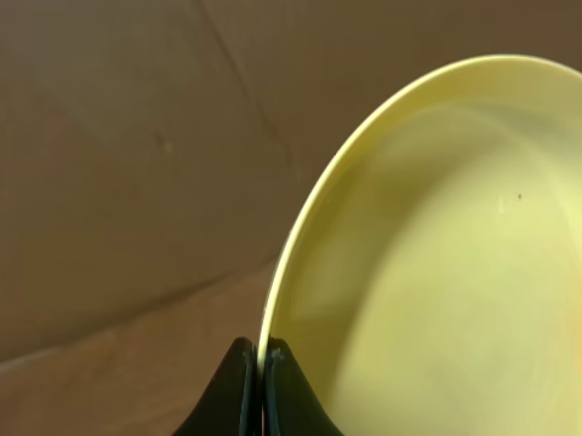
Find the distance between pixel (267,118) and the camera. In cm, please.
Looks like 39.1 centimeters.
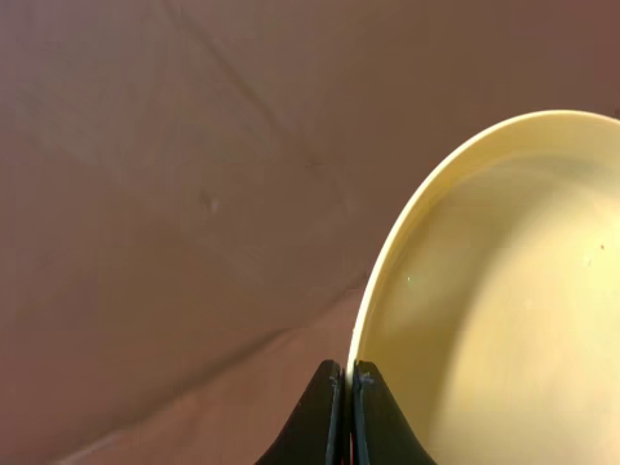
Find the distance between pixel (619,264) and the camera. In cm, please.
Looks like 13.8 centimeters.
